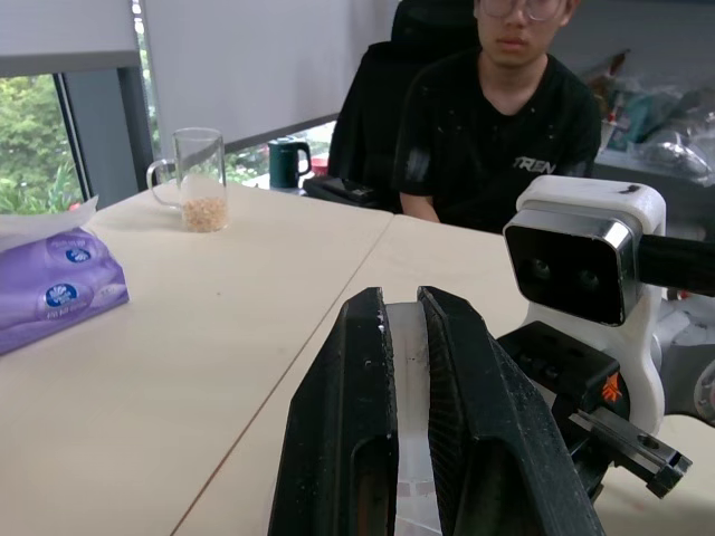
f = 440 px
When the spot at (388, 350) and the person seen at (502, 111) are compared by distance to the camera, the closer is the spot at (388, 350).
A straight line from the person seen at (502, 111) to the spot at (581, 346) would be 31.7 in long.
Comparing how far the spot at (437, 277) and the spot at (145, 94) are from the camera, the farther is the spot at (145, 94).
Of the spot at (581, 346) and the spot at (440, 508), the one nearer the lens is the spot at (440, 508).
The distance from the camera to the spot at (420, 331) is 3.5 in.
The distance from the spot at (440, 508) to the spot at (145, 94) is 37.2 in.
